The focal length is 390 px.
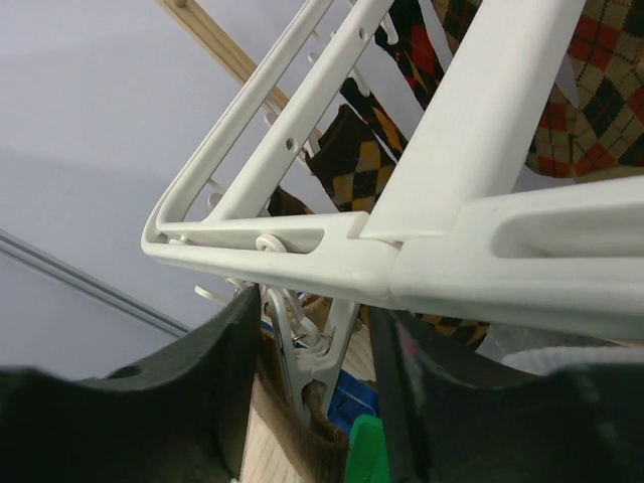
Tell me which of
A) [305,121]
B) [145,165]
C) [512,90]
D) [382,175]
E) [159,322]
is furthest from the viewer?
[159,322]

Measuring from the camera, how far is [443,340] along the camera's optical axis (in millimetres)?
94

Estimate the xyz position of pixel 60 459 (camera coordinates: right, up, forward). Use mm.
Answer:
(-27, -22, 40)

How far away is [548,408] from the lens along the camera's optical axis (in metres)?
0.040

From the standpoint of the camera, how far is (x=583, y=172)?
0.434m

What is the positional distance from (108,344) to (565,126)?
3.013 feet

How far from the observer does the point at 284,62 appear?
25.7 cm

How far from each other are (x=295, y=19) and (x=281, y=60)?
40mm

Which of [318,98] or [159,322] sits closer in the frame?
[318,98]

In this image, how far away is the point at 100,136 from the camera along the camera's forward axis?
60.7 centimetres

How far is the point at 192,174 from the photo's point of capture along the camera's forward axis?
0.226 m

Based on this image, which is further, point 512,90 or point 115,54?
point 115,54

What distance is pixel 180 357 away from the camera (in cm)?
8.4

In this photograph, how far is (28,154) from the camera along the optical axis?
0.635 meters

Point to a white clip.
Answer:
(317, 357)

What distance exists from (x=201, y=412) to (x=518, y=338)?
57.1cm

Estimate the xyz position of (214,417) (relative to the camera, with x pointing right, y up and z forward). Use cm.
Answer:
(-2.3, -3.7, 8.4)

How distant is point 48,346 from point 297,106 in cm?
83.9
